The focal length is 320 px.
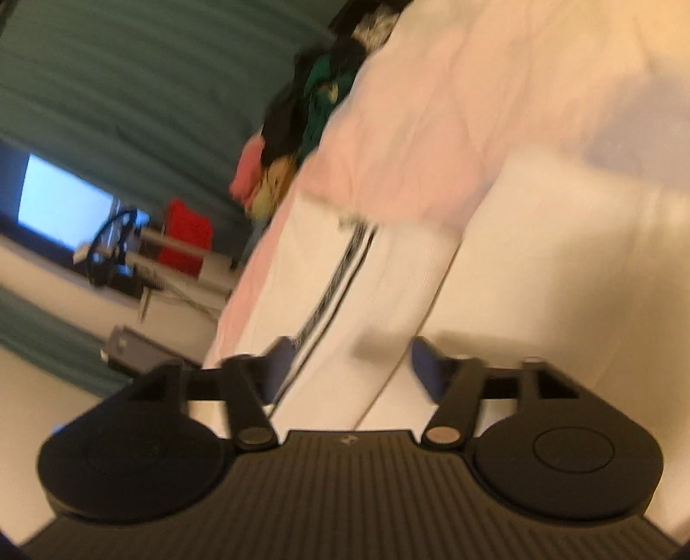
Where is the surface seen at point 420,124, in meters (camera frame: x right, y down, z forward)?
(0.057, -0.123, 0.242)

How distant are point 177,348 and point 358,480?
2.058 m

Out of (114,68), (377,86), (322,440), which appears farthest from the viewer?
(114,68)

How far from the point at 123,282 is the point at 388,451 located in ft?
6.580

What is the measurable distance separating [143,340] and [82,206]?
3.047 ft

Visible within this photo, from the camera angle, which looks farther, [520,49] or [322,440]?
[520,49]

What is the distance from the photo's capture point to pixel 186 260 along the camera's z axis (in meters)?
1.121

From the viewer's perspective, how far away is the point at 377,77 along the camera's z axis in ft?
1.072

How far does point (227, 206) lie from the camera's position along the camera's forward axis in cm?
139.7

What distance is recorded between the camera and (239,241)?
57.11 inches

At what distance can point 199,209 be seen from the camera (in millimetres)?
1343

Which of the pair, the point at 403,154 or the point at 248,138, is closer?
the point at 403,154

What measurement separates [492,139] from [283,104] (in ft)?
3.425

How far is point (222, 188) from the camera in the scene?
1.371 meters

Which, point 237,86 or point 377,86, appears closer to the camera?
point 377,86

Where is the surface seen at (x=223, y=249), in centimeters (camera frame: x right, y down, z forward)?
(-59.9, -10.9, 141.8)

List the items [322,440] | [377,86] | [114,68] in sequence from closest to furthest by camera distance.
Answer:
[322,440], [377,86], [114,68]

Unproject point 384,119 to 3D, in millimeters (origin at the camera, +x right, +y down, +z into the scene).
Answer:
(32, -149, 287)

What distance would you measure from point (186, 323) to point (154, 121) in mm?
1138

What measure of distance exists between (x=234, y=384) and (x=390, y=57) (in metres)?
0.389

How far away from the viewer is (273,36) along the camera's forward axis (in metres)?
1.147

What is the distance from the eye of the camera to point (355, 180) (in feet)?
0.972

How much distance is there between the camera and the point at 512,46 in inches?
7.08
